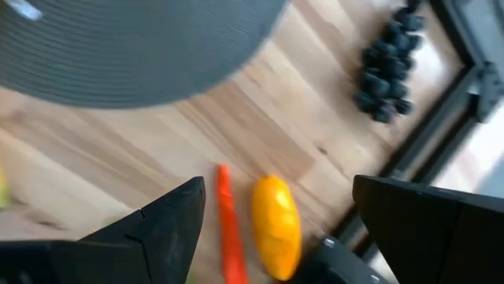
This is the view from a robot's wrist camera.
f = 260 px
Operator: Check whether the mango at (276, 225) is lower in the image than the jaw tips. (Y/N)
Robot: Y.
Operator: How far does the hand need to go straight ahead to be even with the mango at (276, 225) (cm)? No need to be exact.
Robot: 12
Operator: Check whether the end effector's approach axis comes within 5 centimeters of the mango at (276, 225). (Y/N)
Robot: N.
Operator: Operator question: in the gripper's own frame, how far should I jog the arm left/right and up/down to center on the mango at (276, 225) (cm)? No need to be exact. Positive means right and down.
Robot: 1, 11
